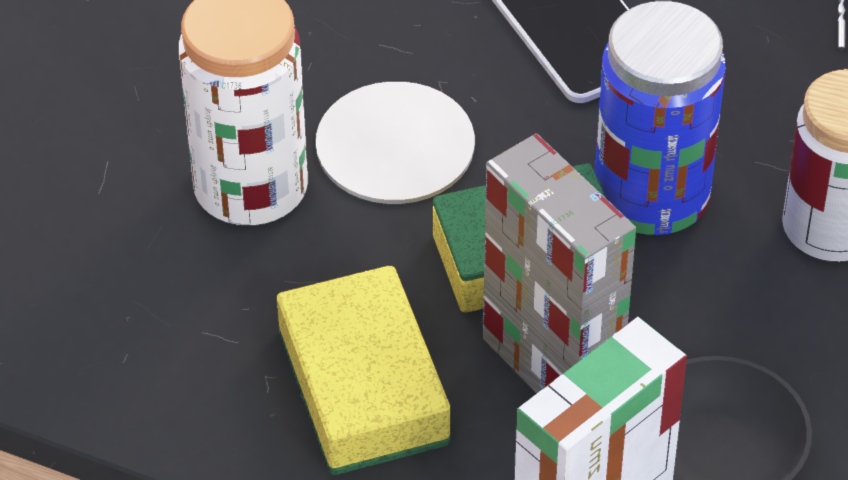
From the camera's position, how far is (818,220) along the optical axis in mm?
1660

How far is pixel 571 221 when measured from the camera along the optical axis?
1498 mm

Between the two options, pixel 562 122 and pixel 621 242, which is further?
pixel 562 122

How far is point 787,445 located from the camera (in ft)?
5.208

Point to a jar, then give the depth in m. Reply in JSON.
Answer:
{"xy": [244, 108], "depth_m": 1.621}

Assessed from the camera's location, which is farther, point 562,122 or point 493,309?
point 562,122

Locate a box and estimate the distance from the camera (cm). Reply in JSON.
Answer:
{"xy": [551, 263], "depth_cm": 152.1}

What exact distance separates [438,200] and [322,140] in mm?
114

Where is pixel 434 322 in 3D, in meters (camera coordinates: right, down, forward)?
(0.006, 0.051, 1.662)

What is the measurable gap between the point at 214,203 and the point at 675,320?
0.297 m

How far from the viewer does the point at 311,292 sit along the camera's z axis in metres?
1.629

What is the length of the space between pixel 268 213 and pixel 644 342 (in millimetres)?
339

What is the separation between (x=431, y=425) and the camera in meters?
1.581

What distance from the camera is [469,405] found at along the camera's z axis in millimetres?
1621

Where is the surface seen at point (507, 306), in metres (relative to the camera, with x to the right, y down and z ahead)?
(0.049, 0.039, 1.599)

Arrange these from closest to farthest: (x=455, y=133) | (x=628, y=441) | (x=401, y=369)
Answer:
(x=628, y=441) → (x=401, y=369) → (x=455, y=133)

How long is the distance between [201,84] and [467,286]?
0.662ft

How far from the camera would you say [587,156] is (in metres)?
1.748

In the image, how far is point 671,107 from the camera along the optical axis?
5.274ft
